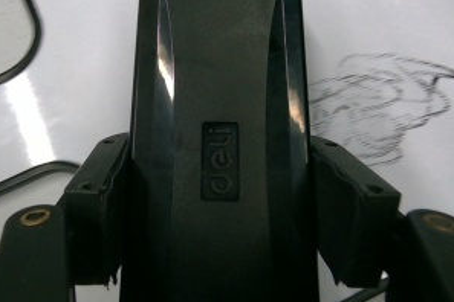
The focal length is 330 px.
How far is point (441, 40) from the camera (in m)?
0.125
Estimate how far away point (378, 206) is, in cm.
6.0
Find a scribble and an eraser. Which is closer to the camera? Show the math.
Scribble: pixel (385, 106), depth ≈ 11.9 cm
Eraser: pixel (217, 141), depth ≈ 7.8 cm
Depths: 7.8 < 11.9
Closer: eraser
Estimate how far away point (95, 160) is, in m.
0.076
